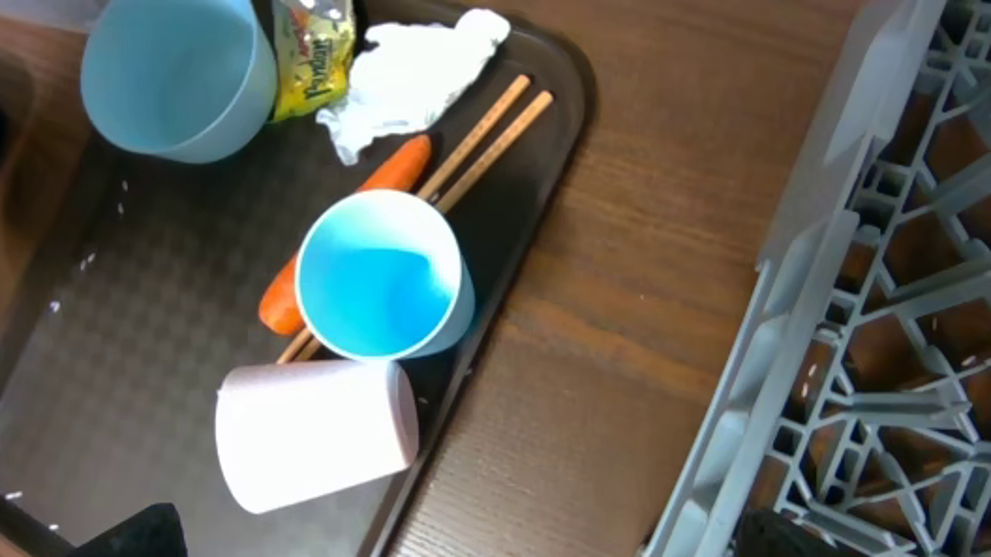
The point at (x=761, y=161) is 0.000m above the table.
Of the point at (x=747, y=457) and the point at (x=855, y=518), the point at (x=855, y=518) is lower.
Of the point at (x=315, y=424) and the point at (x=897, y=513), the point at (x=315, y=424) is higher.
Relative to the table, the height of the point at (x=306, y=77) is 0.027m.
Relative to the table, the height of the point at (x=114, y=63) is 0.038m.
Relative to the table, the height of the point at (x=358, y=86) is 0.019m.
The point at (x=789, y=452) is 0.015m above the table.
